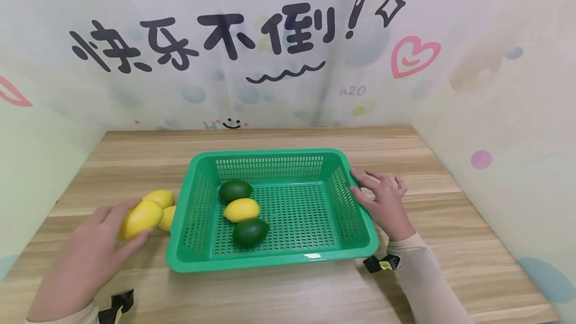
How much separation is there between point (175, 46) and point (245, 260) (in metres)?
0.498

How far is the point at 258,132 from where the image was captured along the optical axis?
2.337 feet

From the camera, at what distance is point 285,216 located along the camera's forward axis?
0.494 m

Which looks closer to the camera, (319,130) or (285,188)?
(285,188)

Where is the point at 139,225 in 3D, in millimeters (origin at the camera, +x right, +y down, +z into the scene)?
(-243, 114, 349)

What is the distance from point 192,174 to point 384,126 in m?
0.655

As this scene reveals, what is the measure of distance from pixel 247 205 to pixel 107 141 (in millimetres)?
511

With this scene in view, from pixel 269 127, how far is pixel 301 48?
11.59 inches

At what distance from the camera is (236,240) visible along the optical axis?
1.382 feet

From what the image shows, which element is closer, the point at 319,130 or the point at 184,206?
the point at 184,206

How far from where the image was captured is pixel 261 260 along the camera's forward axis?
0.346 metres

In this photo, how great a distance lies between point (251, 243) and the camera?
430 mm

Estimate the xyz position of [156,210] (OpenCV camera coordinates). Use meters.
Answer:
(-0.233, 0.094, 0.377)

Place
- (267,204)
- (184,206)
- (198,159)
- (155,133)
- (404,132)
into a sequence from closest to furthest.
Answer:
(184,206)
(198,159)
(267,204)
(155,133)
(404,132)

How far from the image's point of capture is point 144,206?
0.360 metres

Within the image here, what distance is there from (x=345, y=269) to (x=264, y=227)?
0.608 feet

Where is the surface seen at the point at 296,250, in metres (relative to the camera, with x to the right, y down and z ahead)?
(0.016, 0.203, 0.445)

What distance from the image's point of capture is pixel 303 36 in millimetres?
467

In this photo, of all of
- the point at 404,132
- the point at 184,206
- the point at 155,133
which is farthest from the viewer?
the point at 404,132

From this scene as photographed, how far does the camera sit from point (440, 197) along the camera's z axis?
1.865 feet

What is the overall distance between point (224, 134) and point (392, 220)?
1.788ft

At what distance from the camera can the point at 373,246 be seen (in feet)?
1.173
